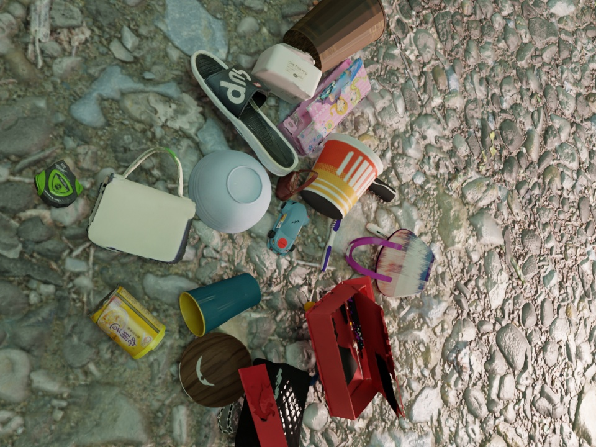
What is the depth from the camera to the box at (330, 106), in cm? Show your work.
Edge pixels: (291, 143), (365, 68)
True span across the view: about 20.5 cm
Span in pixels = sqrt((365 - 291)^2 + (143 - 68)^2) = 105 px
Focal length: about 570 px
Depth = focal length * true span / span in pixels = 570 * 20.5 / 105 = 111.3 cm
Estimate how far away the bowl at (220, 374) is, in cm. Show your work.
Edge pixels: (215, 332), (215, 407)
True span across the view: about 12.5 cm
Span in pixels = 407 - 332 = 75 px
Depth = focal length * true span / span in pixels = 570 * 12.5 / 75 = 95.0 cm
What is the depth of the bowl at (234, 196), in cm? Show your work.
Edge pixels: (188, 191), (271, 191)
True span across the view: about 14.4 cm
Span in pixels = 271 - 188 = 83 px
Depth = focal length * true span / span in pixels = 570 * 14.4 / 83 = 98.9 cm
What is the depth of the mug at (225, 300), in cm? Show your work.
Edge pixels: (182, 316), (260, 291)
True span across the view: about 13.7 cm
Span in pixels = sqrt((260 - 182)^2 + (316 - 291)^2) = 82 px
Depth = focal length * true span / span in pixels = 570 * 13.7 / 82 = 95.2 cm
